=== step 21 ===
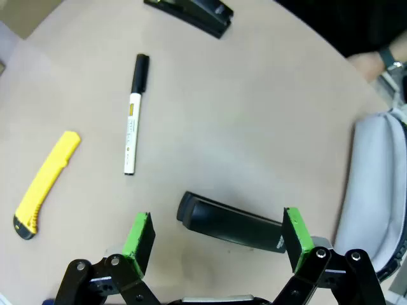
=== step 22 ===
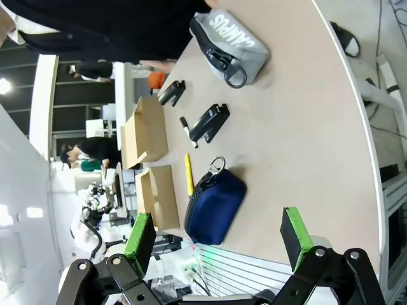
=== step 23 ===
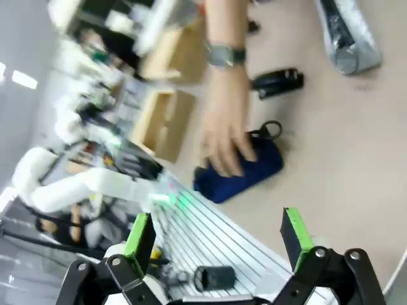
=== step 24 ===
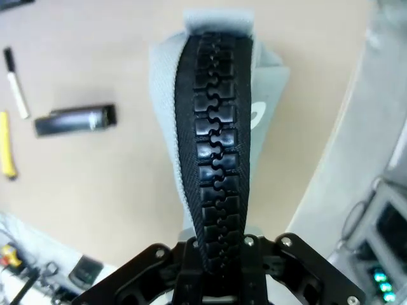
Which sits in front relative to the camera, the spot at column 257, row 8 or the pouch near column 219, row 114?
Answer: The pouch near column 219, row 114 is in front.
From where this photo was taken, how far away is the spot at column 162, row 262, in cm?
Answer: Its depth is about 9.2 centimeters.
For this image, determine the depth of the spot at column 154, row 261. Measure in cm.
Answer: Around 9.2 centimeters.
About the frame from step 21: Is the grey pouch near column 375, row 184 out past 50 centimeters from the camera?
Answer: No.
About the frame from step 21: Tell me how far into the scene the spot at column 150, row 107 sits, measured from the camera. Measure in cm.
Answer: Depth: 24.7 centimeters.
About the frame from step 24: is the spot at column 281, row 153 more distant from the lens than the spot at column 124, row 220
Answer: No.
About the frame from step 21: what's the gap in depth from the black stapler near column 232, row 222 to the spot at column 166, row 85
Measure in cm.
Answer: Depth difference is 5.1 centimeters.
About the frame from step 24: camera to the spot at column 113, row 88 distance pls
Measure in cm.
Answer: Approximately 27.8 centimeters.
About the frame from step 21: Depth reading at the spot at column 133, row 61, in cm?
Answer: Approximately 25.0 centimeters.
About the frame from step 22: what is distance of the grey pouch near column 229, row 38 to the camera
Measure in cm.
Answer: About 39.6 centimeters.
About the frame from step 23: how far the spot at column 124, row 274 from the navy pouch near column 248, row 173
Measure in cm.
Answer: Just about 37.3 centimeters.
